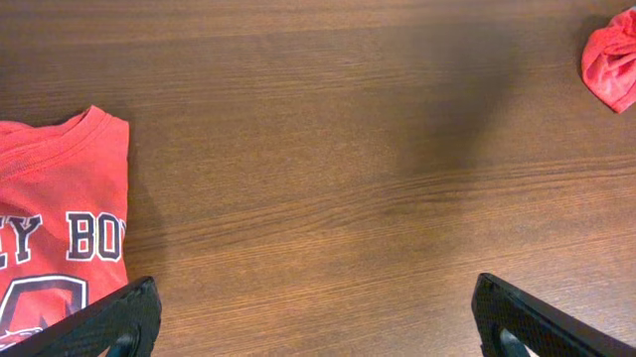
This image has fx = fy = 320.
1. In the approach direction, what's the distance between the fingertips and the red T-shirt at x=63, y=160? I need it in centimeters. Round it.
20 centimeters
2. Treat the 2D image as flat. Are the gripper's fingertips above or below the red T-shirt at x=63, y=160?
below
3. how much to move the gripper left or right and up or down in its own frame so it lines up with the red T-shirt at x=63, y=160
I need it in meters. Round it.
left 0.24 meters and down 0.04 meters
